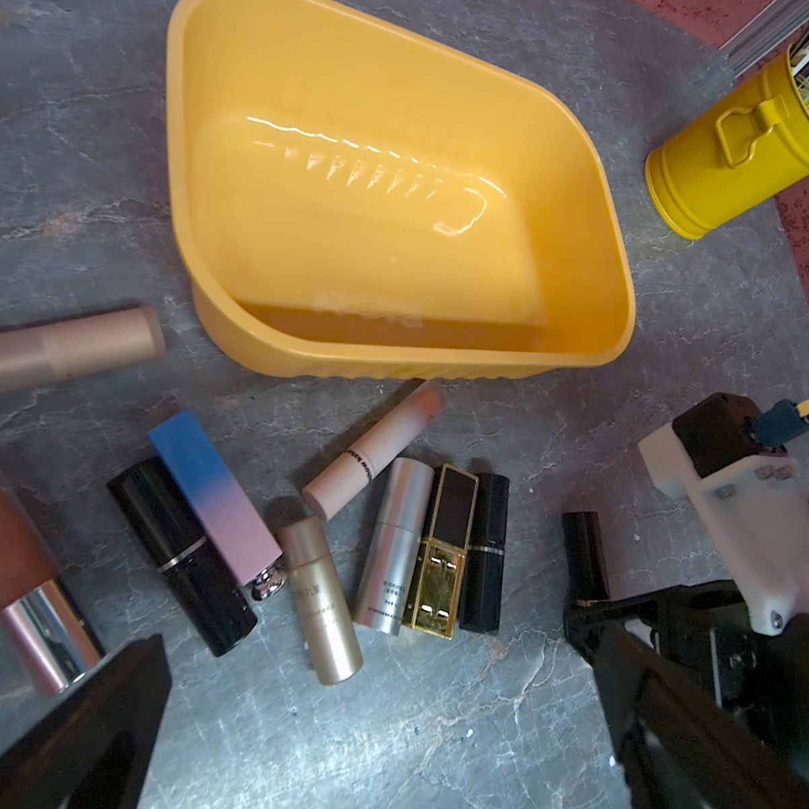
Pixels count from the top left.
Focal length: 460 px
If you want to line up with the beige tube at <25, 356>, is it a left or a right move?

For the beige tube at <25, 356>, it's left.

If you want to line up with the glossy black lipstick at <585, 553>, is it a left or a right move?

For the glossy black lipstick at <585, 553>, it's right.

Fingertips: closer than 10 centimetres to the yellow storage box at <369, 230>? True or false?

false

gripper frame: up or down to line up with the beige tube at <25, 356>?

For pointing at the beige tube at <25, 356>, the required vertical shift in the gripper frame is up.

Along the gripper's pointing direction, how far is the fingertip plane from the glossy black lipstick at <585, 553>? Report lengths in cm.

Looks like 14.4 centimetres.

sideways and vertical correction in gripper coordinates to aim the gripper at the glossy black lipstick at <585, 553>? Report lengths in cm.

Move the gripper 12.3 centimetres right and 11.3 centimetres down.

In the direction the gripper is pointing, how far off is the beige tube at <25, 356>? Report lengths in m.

Around 0.096 metres forward.

